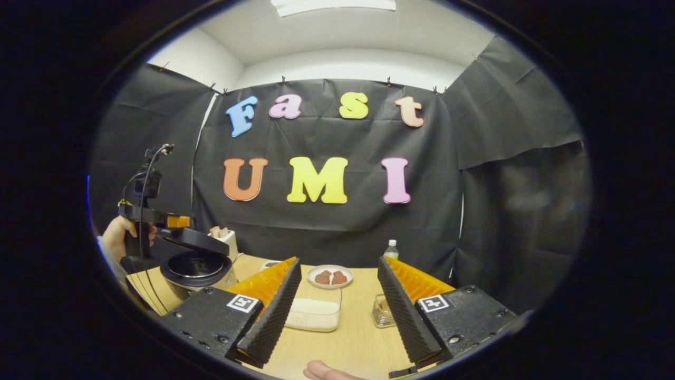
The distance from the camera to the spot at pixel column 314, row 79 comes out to 1014 mm.
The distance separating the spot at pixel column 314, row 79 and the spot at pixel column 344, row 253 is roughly 1417 mm.
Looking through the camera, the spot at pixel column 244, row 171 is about 915 mm away.
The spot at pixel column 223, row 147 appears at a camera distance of 867 mm.
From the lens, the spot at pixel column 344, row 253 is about 939 mm away.
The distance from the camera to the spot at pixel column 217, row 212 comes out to 832 mm.
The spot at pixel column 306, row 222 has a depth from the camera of 969 mm.
